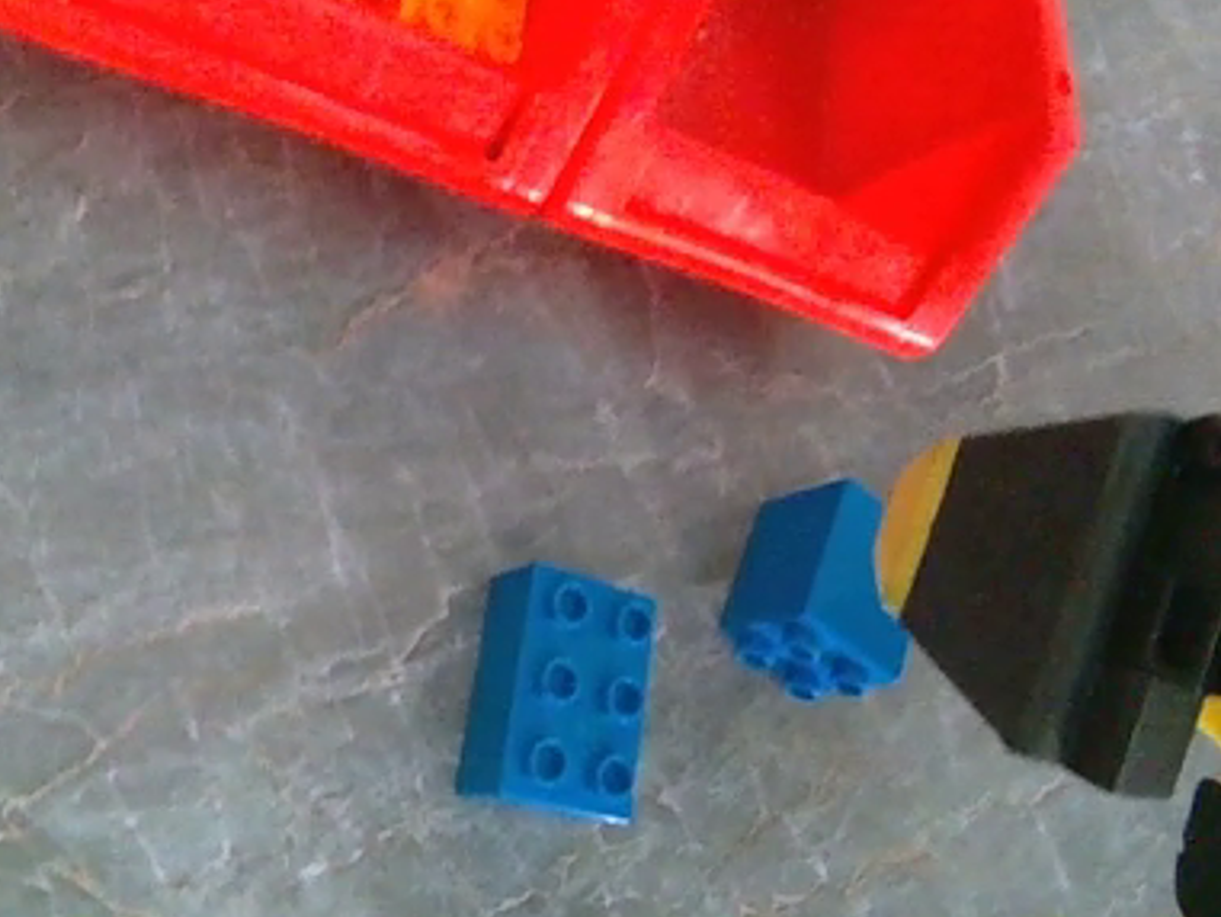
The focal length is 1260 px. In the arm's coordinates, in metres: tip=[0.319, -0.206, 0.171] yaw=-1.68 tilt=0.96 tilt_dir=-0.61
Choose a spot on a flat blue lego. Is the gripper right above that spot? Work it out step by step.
Flat blue lego: pixel (559, 694)
Spot straight below the gripper: (49, 839)
Gap right in the image ≈ 0.091 m
Gap up in the image ≈ 0.028 m
Image right, in the arm's axes = (cos(yaw), sin(yaw)) = (cos(-1.68), sin(-1.68)) = (-0.109, -0.994)
Image up, in the arm's axes = (-sin(yaw), cos(yaw)) = (0.994, -0.109)
Move = gap right · image right + gap up · image up = 0.091 · (-0.109, -0.994) + 0.028 · (0.994, -0.109) = (0.018, -0.094) m
New position = tip + move = (0.319, -0.206) + (0.018, -0.094) = (0.337, -0.300) m
Length of the move = √(0.018² + (-0.094)²) = 0.096 m
Lined up (within 0.02 m)? 0.096 ≥ 0.02, so no
